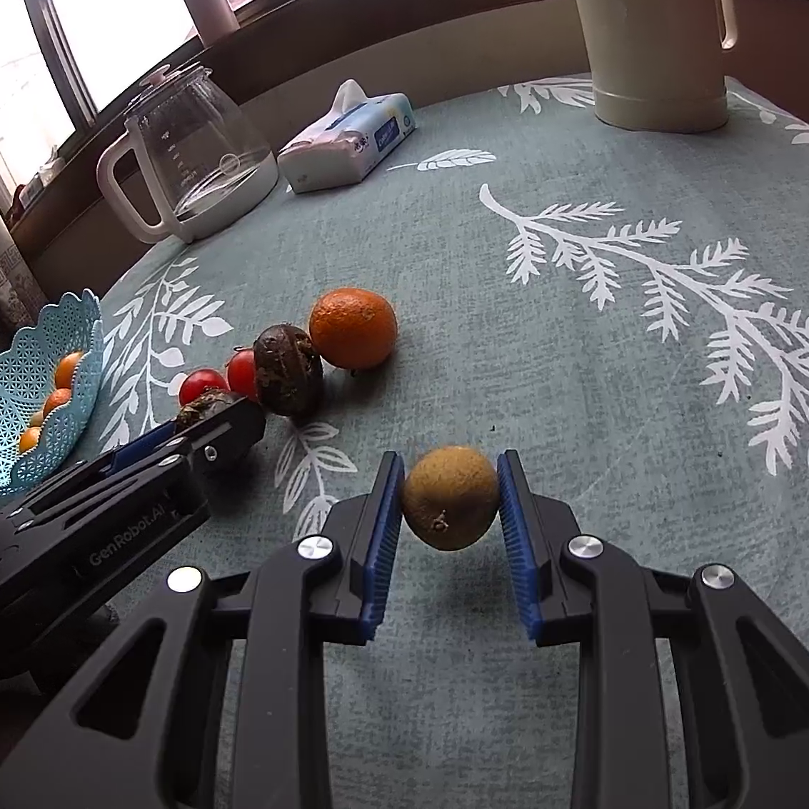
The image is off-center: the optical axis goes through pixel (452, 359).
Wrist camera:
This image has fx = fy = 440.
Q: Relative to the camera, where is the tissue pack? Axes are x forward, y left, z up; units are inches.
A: (13.8, 3.7, 7.3)
